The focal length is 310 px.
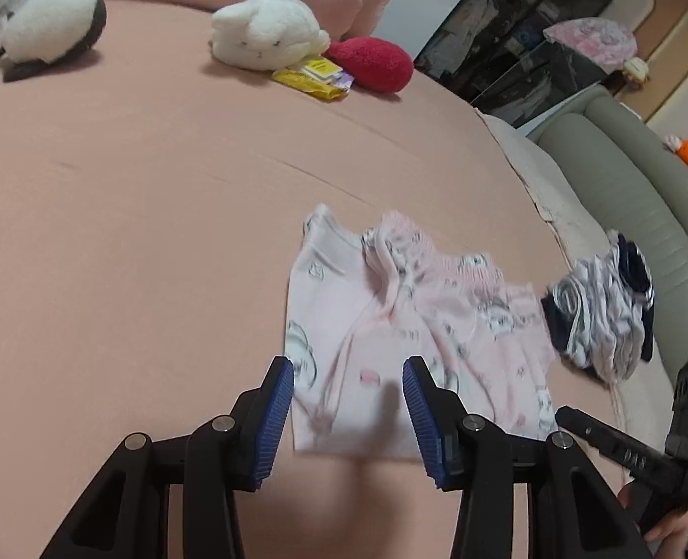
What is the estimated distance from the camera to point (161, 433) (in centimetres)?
11.2

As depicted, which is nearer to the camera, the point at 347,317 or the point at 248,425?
the point at 248,425

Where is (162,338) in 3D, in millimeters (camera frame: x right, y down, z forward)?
(-95, 31, 138)

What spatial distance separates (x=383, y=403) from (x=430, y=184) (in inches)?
12.43

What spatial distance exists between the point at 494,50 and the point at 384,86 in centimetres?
192.0

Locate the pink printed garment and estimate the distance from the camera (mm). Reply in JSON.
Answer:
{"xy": [402, 334], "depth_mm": 182}

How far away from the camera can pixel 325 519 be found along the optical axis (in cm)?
12.2

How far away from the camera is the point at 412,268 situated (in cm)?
20.8

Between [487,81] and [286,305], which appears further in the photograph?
[487,81]

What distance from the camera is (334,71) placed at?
42.1cm

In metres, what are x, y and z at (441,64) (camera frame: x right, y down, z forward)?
(0.681, -1.525, 1.705)

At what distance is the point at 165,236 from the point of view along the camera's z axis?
0.559ft

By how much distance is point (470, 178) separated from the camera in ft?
1.628

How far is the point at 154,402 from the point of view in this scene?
0.391 ft

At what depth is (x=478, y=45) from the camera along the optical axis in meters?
1.542

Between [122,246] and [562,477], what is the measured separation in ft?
0.736

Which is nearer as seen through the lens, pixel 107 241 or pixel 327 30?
pixel 107 241

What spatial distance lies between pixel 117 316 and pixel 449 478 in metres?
0.166

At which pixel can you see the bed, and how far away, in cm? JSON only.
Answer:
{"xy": [128, 178], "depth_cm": 17.7}
